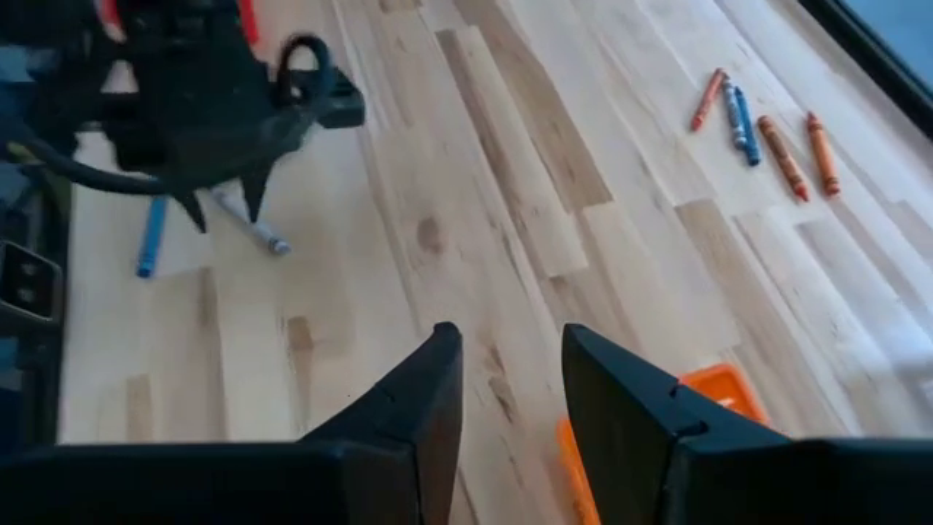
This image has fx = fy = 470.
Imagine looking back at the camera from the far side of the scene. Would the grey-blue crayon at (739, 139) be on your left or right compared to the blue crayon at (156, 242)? left
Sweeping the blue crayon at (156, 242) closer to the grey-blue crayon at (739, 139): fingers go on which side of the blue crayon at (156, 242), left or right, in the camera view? left
